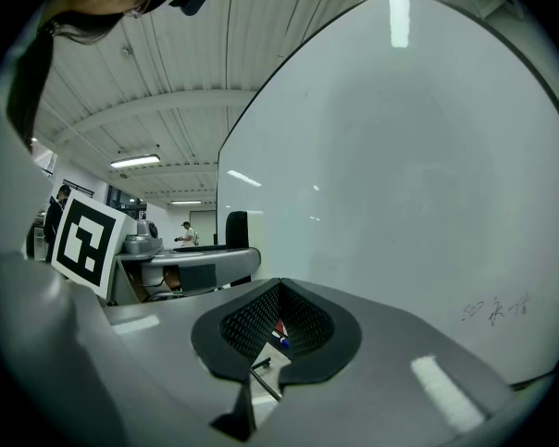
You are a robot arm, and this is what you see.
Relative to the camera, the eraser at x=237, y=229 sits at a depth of 0.159 m.
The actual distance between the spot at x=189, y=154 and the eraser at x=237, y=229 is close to 3.158 m.
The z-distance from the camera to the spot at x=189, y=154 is 2.363 m.
